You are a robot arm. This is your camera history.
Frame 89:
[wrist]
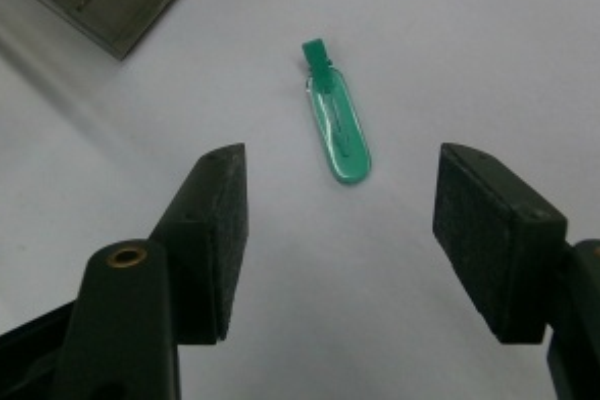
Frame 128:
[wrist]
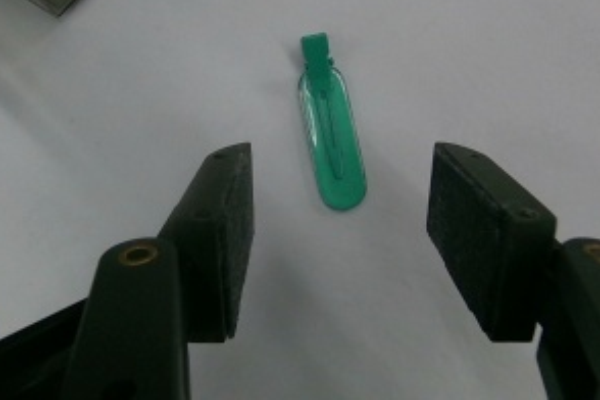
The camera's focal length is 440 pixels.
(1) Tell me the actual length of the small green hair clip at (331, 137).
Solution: Best guess, 53 mm.
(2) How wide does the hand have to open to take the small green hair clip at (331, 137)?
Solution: Approximately 15 mm.
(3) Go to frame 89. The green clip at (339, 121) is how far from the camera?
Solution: The depth is 162 mm.
